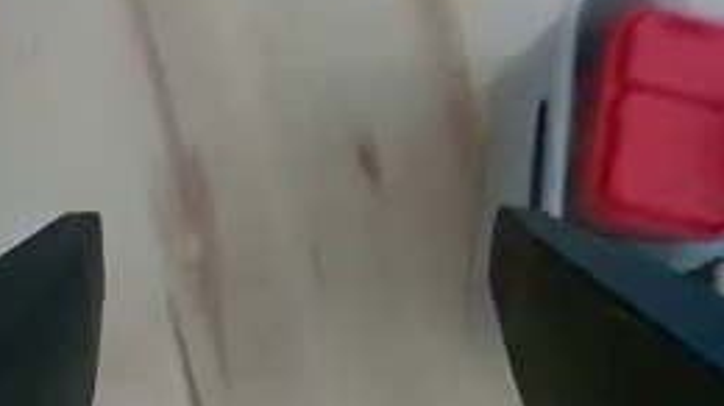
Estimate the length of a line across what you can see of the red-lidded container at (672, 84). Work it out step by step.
Physical span ≈ 6.6 cm
Opposite edges: (656, 236), (679, 15)
Span in the image = √((679 - 656)² + (236 - 15)²) = 222 px
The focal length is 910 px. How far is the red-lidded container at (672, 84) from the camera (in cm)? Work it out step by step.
Distance from the camera = focal length × physical span / span in the image = 910 × 6.6 / 222 = 27.1 cm
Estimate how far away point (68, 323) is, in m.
0.088
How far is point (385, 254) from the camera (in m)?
0.337
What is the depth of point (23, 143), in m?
0.334
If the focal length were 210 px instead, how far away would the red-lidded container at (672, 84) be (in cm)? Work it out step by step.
Distance from the camera = focal length × physical span / span in the image = 210 × 6.6 / 222 = 6.2 cm
